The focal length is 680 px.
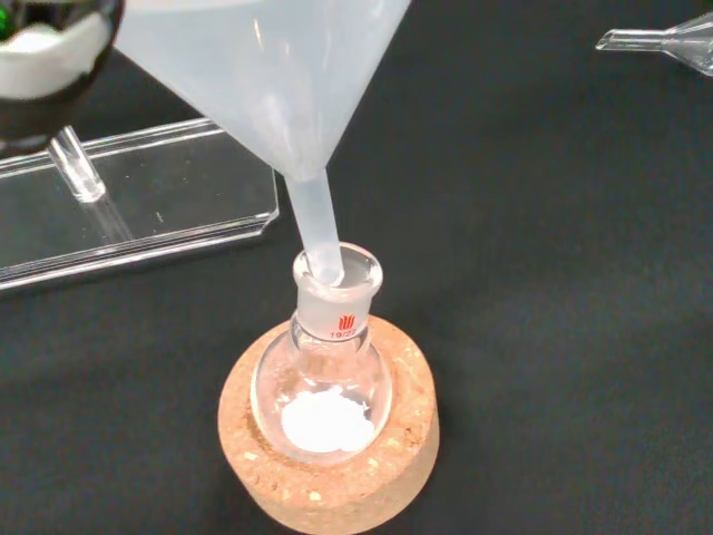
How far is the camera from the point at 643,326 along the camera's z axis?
0.280 metres

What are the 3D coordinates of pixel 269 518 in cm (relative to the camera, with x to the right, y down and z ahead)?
(-3.3, 9.1, 24.8)

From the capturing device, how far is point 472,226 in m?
0.327

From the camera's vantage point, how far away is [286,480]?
225 mm

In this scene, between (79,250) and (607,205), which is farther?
(79,250)

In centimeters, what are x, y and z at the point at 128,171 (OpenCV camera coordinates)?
(-13.0, -5.5, 38.5)

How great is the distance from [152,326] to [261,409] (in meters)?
0.104

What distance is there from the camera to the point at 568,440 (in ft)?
0.826

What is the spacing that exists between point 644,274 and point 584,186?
59 millimetres

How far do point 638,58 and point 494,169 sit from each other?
0.405 ft

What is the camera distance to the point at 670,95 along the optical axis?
1.217ft

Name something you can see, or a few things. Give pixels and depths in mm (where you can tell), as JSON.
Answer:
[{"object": "funnel", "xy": [269, 66]}, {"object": "flask", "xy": [329, 379], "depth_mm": 223}]

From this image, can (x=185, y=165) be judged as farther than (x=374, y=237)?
Yes

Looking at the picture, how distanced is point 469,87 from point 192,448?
0.255 m

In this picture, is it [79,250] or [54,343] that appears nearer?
[54,343]

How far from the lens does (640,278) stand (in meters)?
0.295

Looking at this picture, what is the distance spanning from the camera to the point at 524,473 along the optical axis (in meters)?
0.246

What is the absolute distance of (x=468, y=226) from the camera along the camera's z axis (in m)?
0.328
